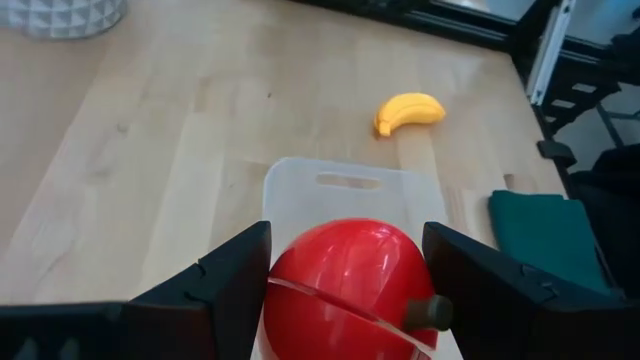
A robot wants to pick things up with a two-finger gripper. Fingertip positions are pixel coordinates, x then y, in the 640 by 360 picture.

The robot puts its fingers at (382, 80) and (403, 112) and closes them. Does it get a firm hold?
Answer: No

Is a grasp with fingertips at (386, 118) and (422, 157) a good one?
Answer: No

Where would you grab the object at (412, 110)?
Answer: [[385, 98], [419, 134]]

